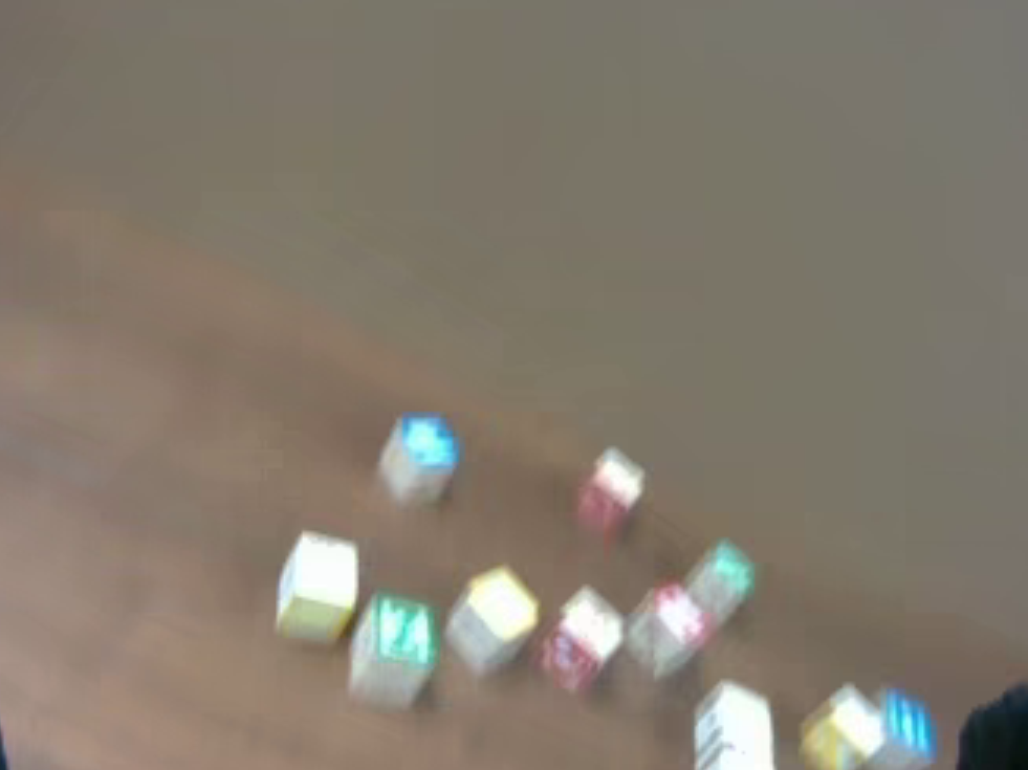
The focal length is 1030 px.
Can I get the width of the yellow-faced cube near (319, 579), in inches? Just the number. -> 1.4
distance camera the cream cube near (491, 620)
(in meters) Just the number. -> 0.509
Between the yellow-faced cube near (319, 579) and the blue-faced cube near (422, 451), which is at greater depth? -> blue-faced cube
